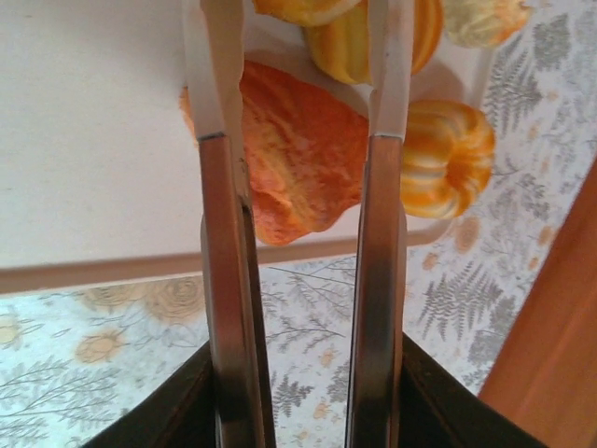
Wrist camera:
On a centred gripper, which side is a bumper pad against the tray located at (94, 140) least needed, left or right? Right.
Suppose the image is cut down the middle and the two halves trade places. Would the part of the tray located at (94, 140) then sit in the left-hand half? No.
